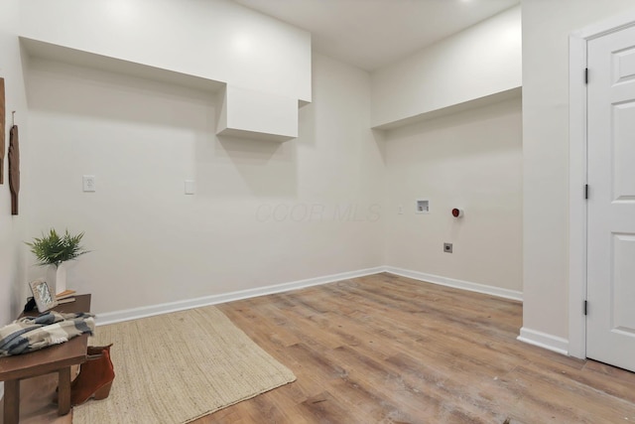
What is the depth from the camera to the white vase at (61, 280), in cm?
221.7
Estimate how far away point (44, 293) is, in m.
1.939
